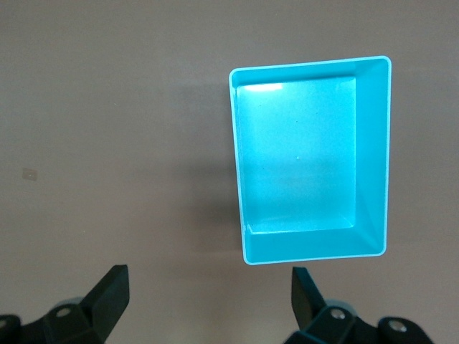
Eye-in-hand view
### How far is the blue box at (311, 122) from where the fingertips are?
423 mm

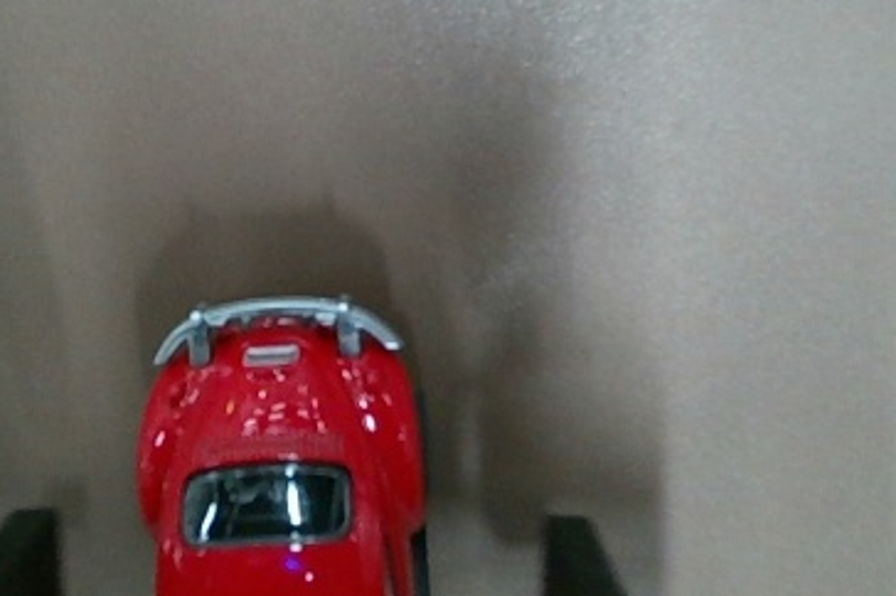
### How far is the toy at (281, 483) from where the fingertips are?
39 mm

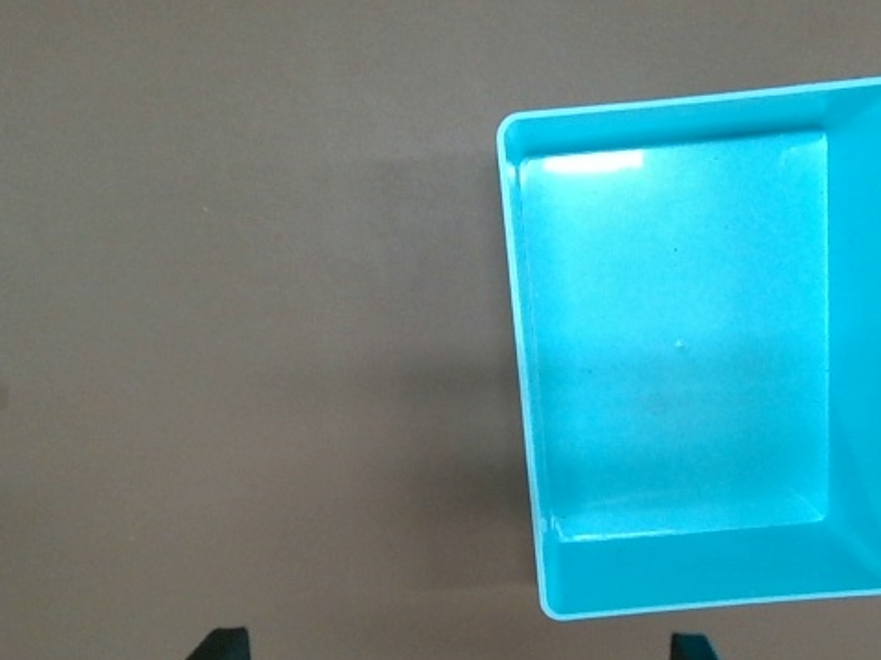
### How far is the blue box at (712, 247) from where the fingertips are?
420 mm

